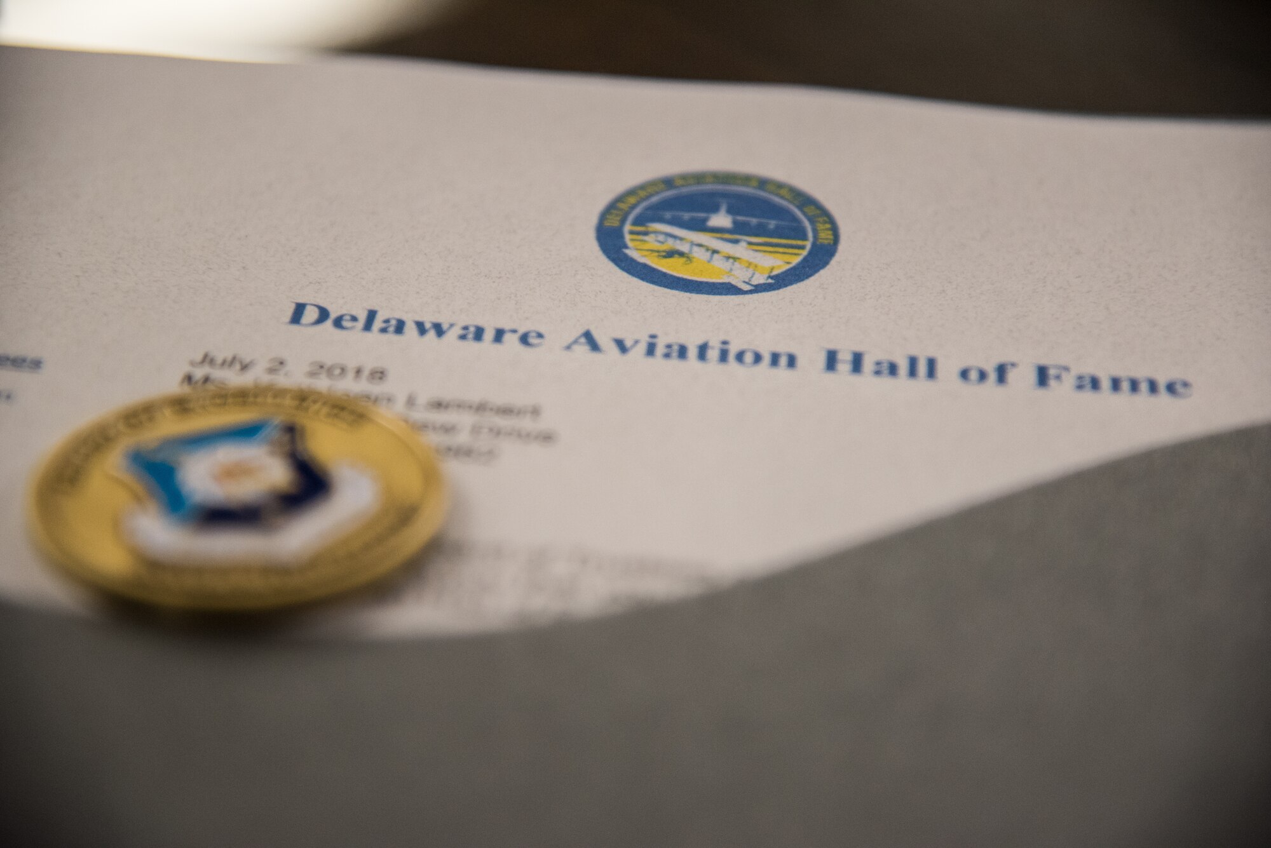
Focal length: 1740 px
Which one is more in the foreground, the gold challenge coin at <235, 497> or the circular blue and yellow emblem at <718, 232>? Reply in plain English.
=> Of the gold challenge coin at <235, 497> and the circular blue and yellow emblem at <718, 232>, the lower depth value goes to the gold challenge coin.
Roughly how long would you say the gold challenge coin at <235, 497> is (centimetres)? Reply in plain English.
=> In real life, the gold challenge coin at <235, 497> is about 4.2 cm long.
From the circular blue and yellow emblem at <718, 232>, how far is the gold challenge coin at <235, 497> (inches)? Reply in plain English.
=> The distance separating the circular blue and yellow emblem at <718, 232> and the gold challenge coin at <235, 497> is roughly 3.2 in.
